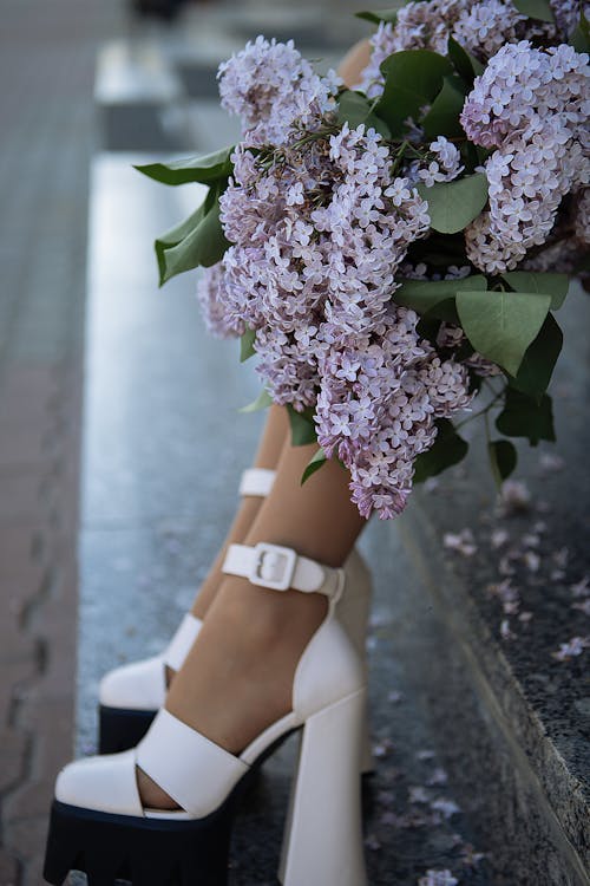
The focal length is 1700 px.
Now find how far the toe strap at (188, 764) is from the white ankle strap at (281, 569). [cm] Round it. 14
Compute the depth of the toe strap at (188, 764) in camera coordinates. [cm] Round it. 114
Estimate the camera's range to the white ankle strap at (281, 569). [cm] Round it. 114
